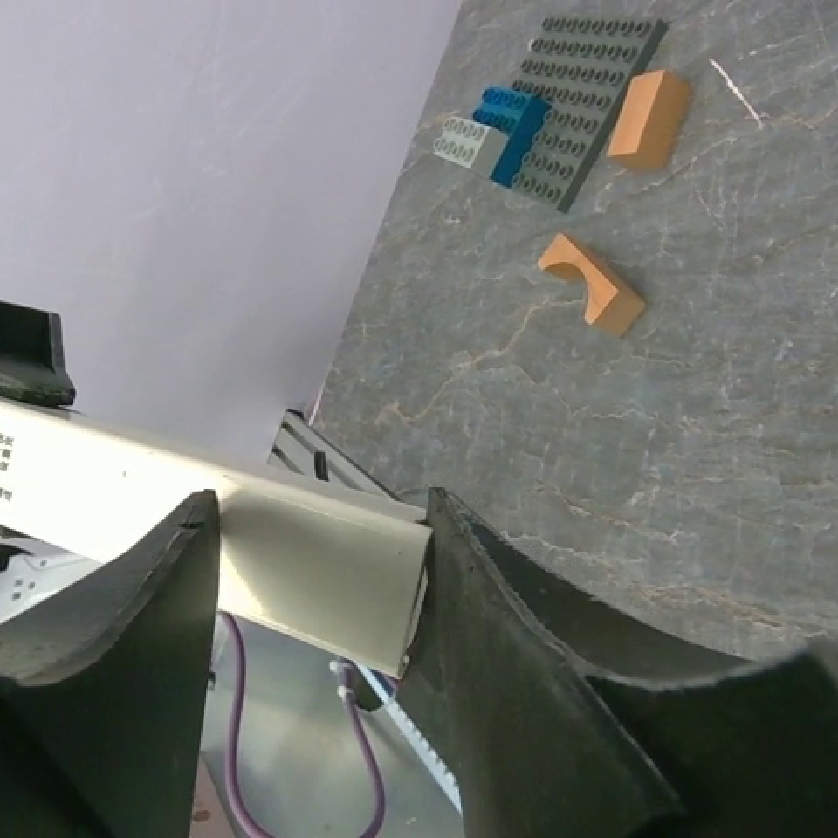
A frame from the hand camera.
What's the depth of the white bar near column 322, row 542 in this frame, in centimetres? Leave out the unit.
13.6
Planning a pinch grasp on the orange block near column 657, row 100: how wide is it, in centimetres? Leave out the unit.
3.4
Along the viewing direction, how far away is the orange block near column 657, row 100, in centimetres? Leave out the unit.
43.3
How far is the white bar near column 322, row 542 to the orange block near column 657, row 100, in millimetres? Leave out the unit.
408
